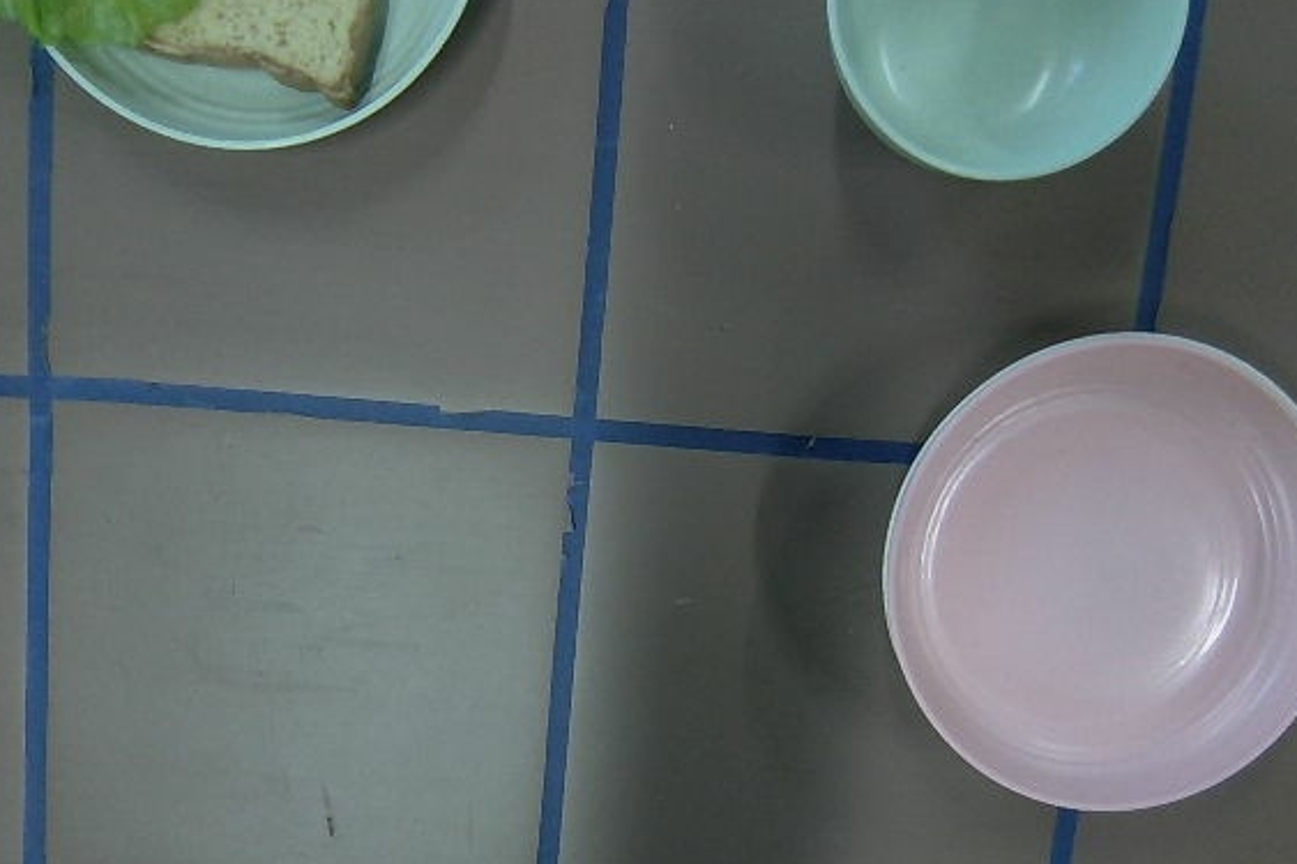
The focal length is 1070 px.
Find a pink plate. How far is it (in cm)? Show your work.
Pixel: (1109, 574)
Edge pixels: (1108, 335), (1108, 807)
Span in the image = 807 − 335 = 472 px
Actual span ≈ 20.6 cm
Depth = focal length × actual span ÷ span in the image = 1070 × 20.6 ÷ 472 = 46.7 cm
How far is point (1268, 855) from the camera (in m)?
0.507
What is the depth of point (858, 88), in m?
0.412
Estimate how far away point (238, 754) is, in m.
0.501
